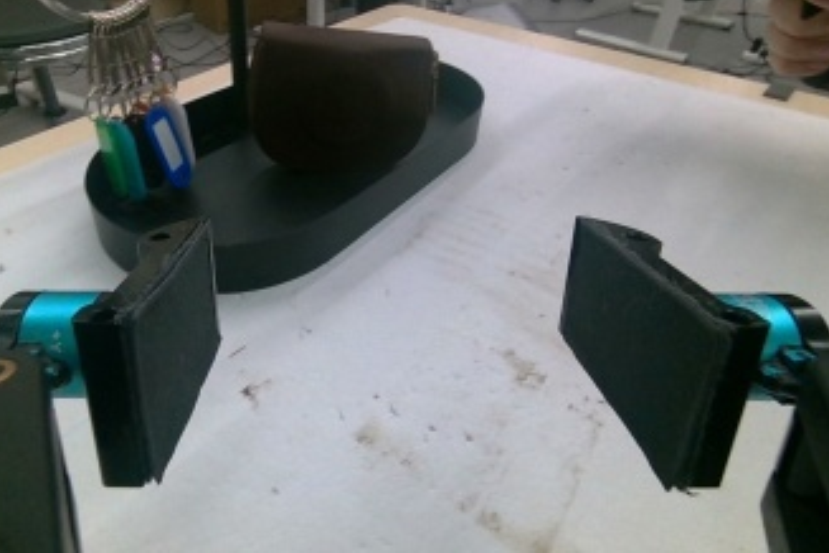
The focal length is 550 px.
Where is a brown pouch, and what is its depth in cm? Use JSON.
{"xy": [340, 79], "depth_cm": 30.8}
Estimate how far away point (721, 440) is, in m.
0.074
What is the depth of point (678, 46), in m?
2.478
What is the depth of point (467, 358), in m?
0.240
